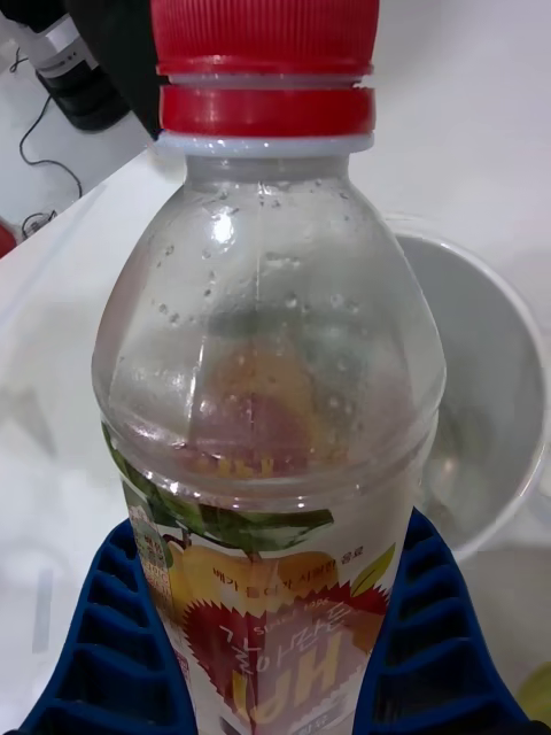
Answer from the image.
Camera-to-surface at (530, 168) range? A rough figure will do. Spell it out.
Fifty centimetres
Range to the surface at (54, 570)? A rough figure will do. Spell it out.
Fifty centimetres
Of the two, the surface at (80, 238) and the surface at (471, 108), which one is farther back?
The surface at (80, 238)
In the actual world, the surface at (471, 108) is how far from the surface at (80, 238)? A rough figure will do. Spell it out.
Fifty-seven centimetres
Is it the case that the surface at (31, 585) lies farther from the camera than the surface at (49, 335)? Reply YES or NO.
NO
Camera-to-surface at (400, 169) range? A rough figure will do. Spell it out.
Fifty-six centimetres
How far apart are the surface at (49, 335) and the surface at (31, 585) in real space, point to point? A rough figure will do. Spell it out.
Thirty-two centimetres
